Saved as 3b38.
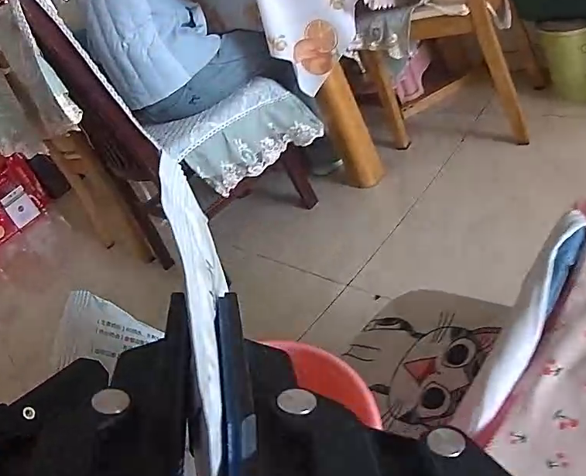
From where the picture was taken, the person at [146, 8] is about 1033 millimetres away.
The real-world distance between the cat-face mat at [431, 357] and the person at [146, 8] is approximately 999 millimetres.
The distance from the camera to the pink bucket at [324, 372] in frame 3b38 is 330 millimetres.
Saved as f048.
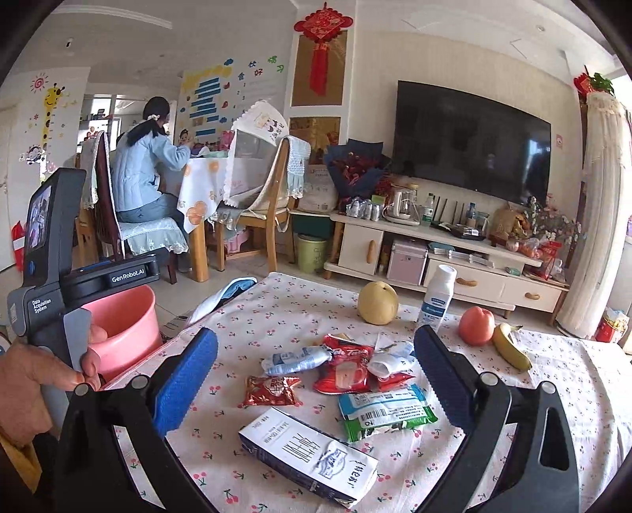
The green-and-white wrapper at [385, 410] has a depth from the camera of 242 millimetres.
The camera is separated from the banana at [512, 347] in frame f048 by 326 millimetres.
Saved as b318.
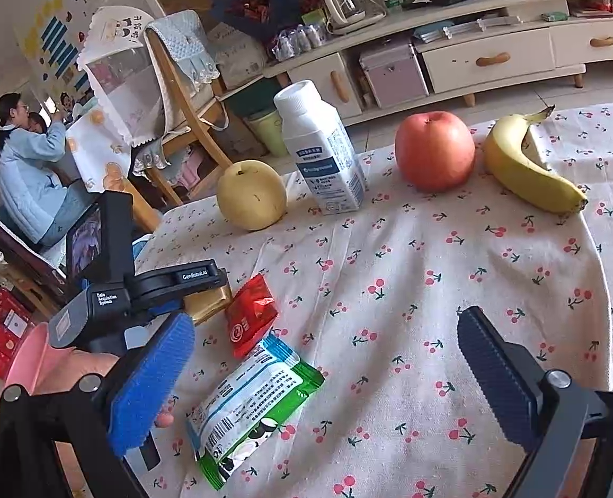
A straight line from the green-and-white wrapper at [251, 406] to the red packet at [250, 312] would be 84 millimetres long.
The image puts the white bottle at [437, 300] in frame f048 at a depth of 388 millimetres.
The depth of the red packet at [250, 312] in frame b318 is 271 millimetres.
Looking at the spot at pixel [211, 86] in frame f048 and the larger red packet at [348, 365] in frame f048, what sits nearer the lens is the larger red packet at [348, 365] in frame f048.
